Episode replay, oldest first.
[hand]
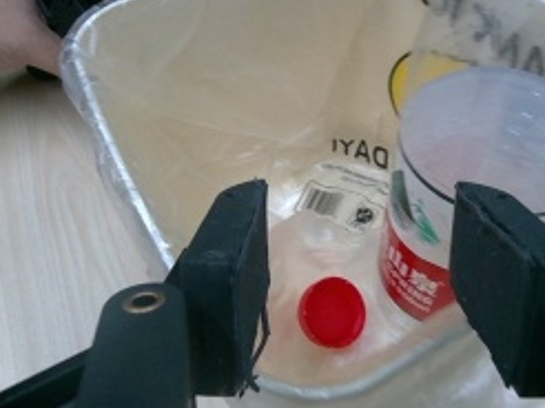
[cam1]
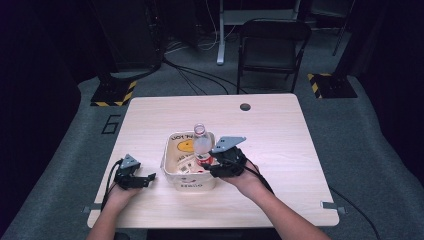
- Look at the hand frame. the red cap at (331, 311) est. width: 3.0 cm
